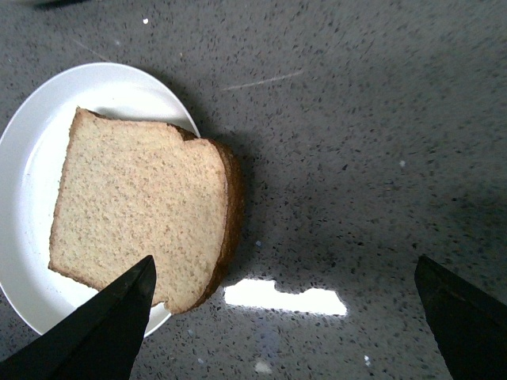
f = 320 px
Is the target, the bread, left or right of where the fingers are?
left
How far back from the lens is the bread, in mm?
177
